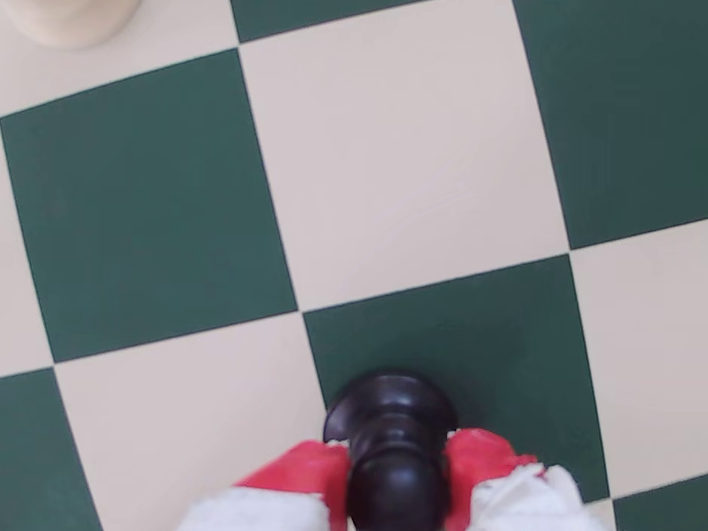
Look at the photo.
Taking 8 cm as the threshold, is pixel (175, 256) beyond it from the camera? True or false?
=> true
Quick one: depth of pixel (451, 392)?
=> 12.8 cm.
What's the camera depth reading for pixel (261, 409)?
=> 13.0 cm or so.
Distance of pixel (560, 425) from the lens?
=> I'd estimate 12.8 cm.
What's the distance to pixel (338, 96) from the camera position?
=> It's about 12.5 cm away.
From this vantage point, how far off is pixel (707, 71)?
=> Roughly 12.2 cm from the viewpoint.
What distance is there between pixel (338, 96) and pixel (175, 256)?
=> Best guess: 3.1 cm.
